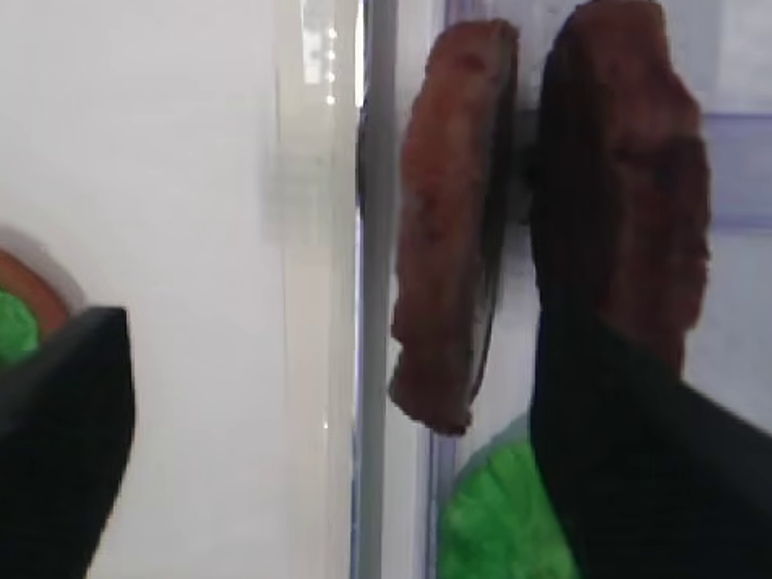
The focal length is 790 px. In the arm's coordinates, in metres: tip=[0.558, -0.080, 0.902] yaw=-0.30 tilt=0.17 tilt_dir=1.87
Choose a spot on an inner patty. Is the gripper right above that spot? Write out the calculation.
Inner patty: at (454, 223)
Going straight down, the gripper lands at: (367, 192)
Error right in the image ≈ 0.021 m
Error up in the image ≈ 0.015 m (measured parallel to the ground, though from here the point appears below the landing spot)
Image right, in the arm's axes = (cos(yaw), sin(yaw)) = (cos(-0.30), sin(-0.30)) = (0.955, -0.296)
Image up, in the arm's axes = (-sin(yaw), cos(yaw)) = (0.296, 0.955)
Move = error right × image right + error up × image up = 0.021 × (0.955, -0.296) + 0.015 × (0.296, 0.955) = (0.024, 0.008) m
New position = tip + move = (0.558, -0.080) + (0.024, 0.008) = (0.582, -0.072) m
Distance to move = √(0.024² + 0.008²) = 0.025 m
Lined up (within 0.02 m)? 0.025 ≥ 0.02, so no
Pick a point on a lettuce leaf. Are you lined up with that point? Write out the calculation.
Lettuce leaf: at (506, 529)
Going straight down, the gripper lands at: (367, 192)
Error right in the image ≈ 0.044 m
Error up in the image ≈ -0.096 m
Image right, in the arm's axes = (cos(yaw), sin(yaw)) = (cos(-0.30), sin(-0.30)) = (0.955, -0.296)
Image up, in the arm's axes = (-sin(yaw), cos(yaw)) = (0.296, 0.955)
Move = error right × image right + error up × image up = 0.044 × (0.955, -0.296) + (-0.096) × (0.296, 0.955) = (0.014, -0.105) m
New position = tip + move = (0.558, -0.080) + (0.014, -0.105) = (0.572, -0.185) m
Distance to move = √(0.014² + (-0.105)²) = 0.106 m
Lined up (within 0.02 m)? 0.106 ≥ 0.02, so no
